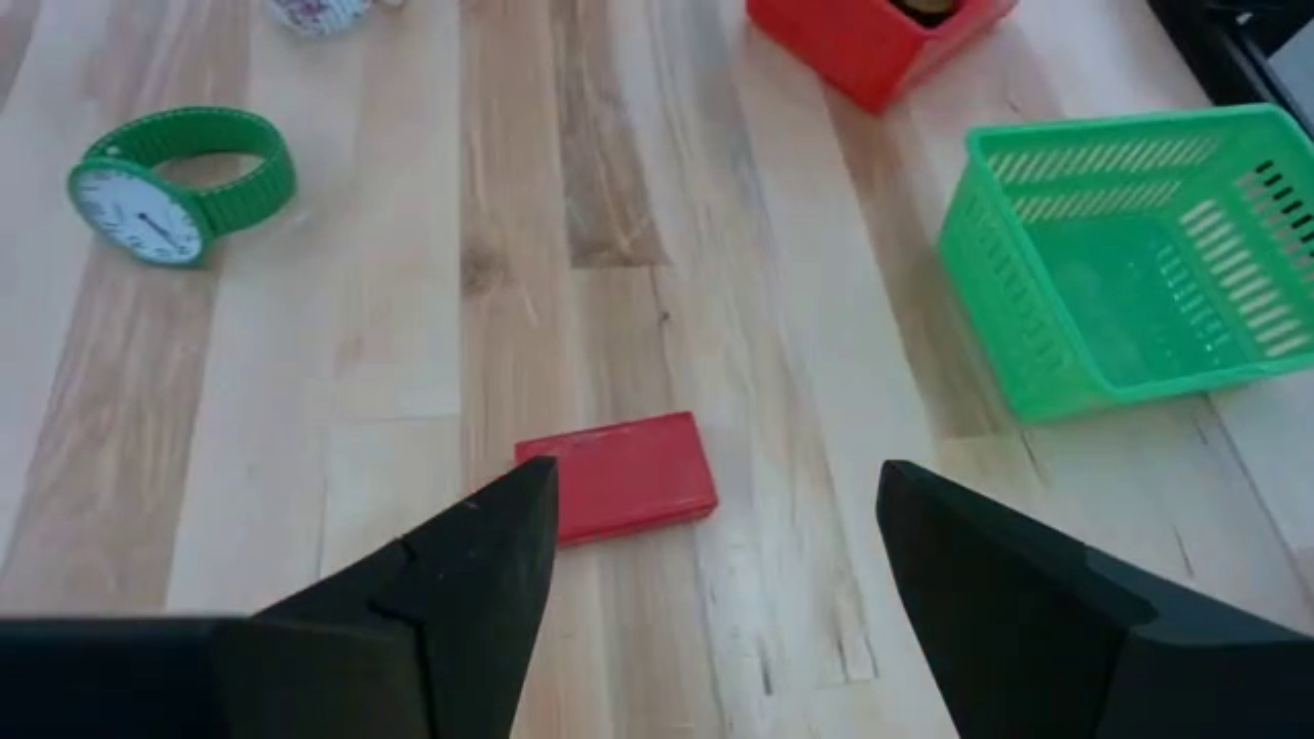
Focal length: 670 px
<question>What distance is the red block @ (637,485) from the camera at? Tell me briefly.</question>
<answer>Maybe 0.219 metres.</answer>
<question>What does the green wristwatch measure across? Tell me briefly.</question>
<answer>0.070 metres or so.</answer>
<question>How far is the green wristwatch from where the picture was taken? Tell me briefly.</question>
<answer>0.231 metres or so.</answer>
